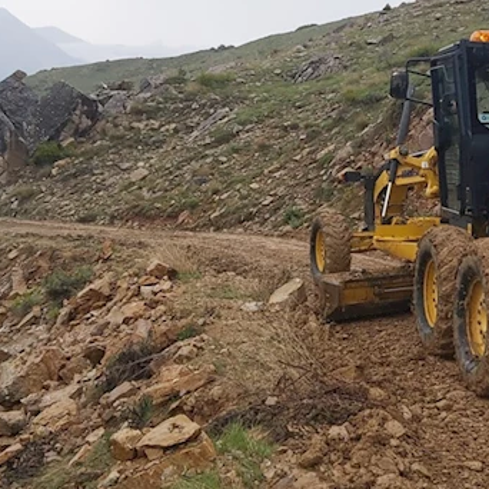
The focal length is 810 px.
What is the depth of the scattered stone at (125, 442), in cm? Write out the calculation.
Edge pixels: (109, 438), (141, 438)
Real size ≈ 23.5 cm
Size in the image = 141 - 109 = 32 px
Depth = focal length · real size / size in the image = 810 · 23.5 / 32 = 594.8 cm
